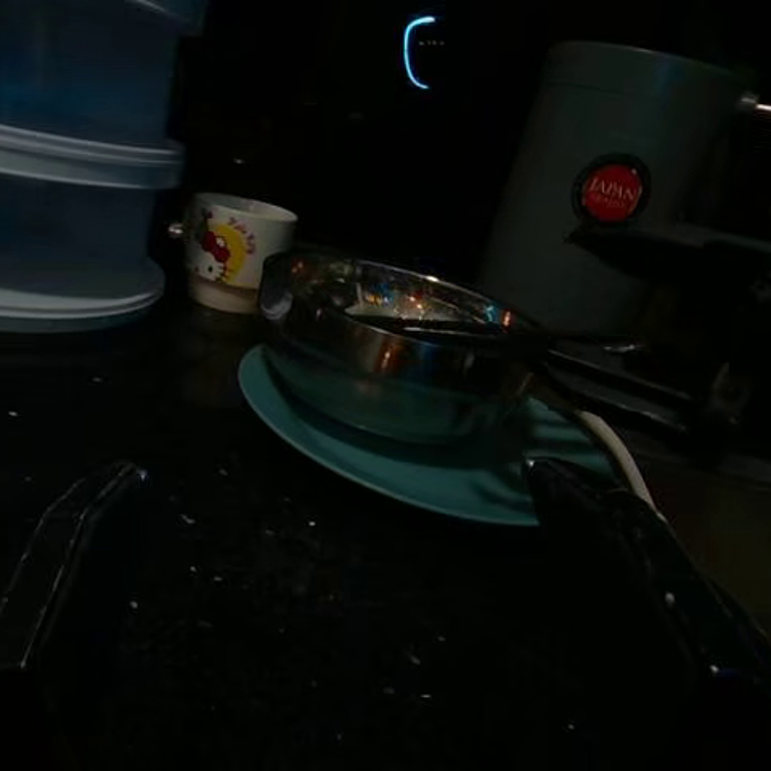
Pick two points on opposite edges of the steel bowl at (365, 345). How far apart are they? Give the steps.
Actual size ≈ 13.7 cm
Edges: (269, 321), (528, 386)
Size in the image = √((528 - 269)² + (386 - 321)²) = 267 px
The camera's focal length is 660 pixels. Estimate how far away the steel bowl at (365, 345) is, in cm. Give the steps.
Depth = focal length · actual size / size in the image = 660 · 13.7 / 267 = 33.9 cm
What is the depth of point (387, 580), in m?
0.26
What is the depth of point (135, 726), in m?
0.18
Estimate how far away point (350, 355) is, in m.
0.32
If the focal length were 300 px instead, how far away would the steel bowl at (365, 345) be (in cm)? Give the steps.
Depth = focal length · actual size / size in the image = 300 · 13.7 / 267 = 15.4 cm
